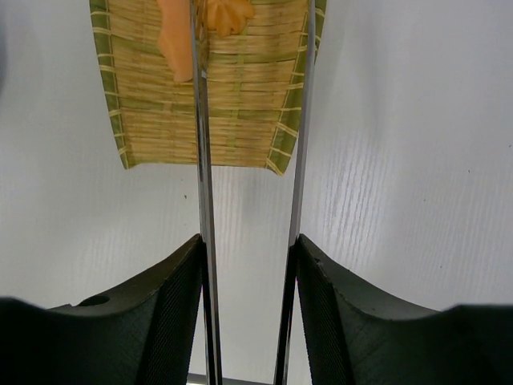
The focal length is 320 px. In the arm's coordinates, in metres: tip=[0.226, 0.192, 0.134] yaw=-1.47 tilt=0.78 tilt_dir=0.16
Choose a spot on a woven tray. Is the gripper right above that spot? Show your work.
Woven tray: pixel (255, 66)
Spot straight below the gripper: (259, 204)
Error right in the image ≈ -0.003 m
Error up in the image ≈ 0.110 m
Image right, in the arm's axes = (cos(yaw), sin(yaw)) = (cos(-1.47), sin(-1.47)) = (0.101, -0.995)
Image up, in the arm's axes = (-sin(yaw), cos(yaw)) = (0.995, 0.101)
Move = error right × image right + error up × image up = -0.003 × (0.101, -0.995) + 0.110 × (0.995, 0.101) = (0.109, 0.014) m
Goal = tip + move = (0.226, 0.192) + (0.109, 0.014) = (0.335, 0.206) m
Distance to move = √(0.109² + 0.014²) = 0.110 m
Lined up (within 0.02 m)? 0.110 ≥ 0.02, so no
